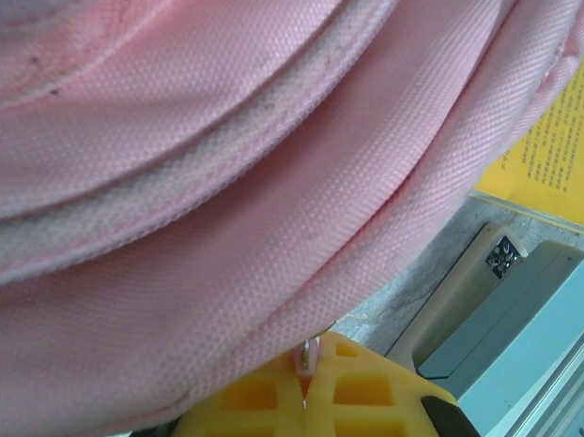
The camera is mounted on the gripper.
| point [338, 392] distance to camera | 0.070 m |
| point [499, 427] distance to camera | 0.262 m |
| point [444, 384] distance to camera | 0.183 m |
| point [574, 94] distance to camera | 0.231 m |
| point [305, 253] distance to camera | 0.052 m |
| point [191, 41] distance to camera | 0.057 m |
